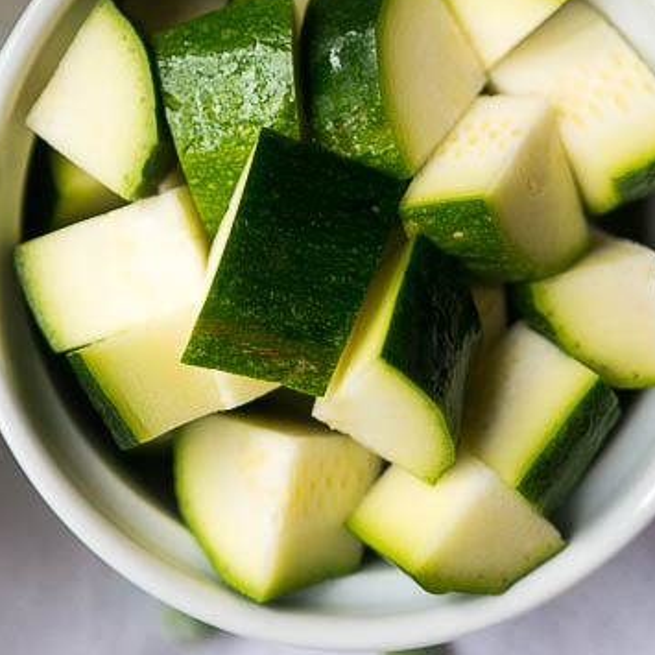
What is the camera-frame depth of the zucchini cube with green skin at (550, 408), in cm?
38.8
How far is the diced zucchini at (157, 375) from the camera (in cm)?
38.5
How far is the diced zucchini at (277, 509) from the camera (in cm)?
39.0
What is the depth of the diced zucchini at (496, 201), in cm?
38.2
